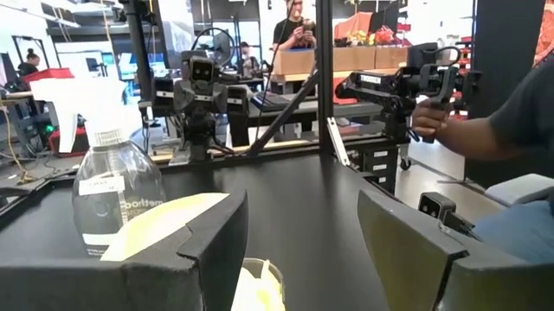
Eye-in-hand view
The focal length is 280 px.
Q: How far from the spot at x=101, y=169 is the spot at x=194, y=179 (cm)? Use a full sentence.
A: The spot at x=194, y=179 and the spot at x=101, y=169 sit about 44.4 cm from each other.
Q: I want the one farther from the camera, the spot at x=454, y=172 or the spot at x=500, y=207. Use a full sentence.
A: In terms of distance to the camera, between the spot at x=454, y=172 and the spot at x=500, y=207 the larger belongs to the spot at x=454, y=172.
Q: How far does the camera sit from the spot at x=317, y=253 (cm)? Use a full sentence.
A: In camera coordinates, the spot at x=317, y=253 has a depth of 38.9 cm.
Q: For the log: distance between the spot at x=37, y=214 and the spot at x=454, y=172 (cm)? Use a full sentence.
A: The direct distance between the spot at x=37, y=214 and the spot at x=454, y=172 works out to 302.2 cm.
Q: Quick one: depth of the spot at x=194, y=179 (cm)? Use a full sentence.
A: Seen from the camera, the spot at x=194, y=179 lies at a depth of 68.2 cm.
